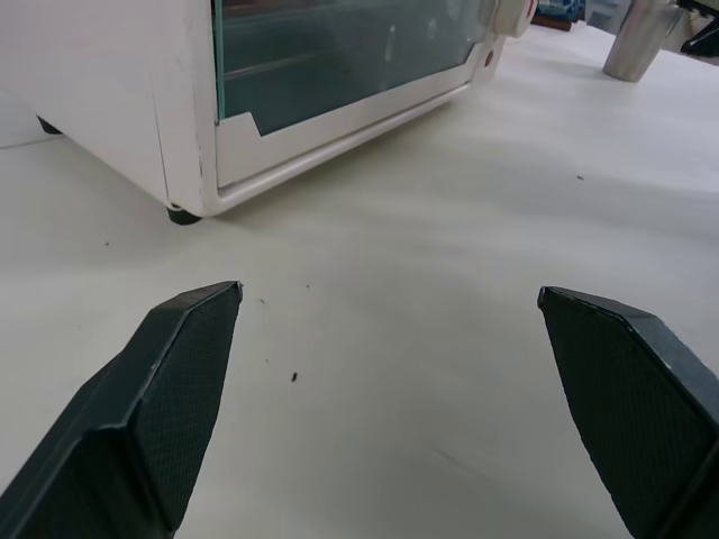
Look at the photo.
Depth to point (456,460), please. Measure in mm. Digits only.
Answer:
134
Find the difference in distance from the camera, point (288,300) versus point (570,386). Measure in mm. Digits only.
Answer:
99
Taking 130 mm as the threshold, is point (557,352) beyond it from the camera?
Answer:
no
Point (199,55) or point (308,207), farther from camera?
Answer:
point (308,207)
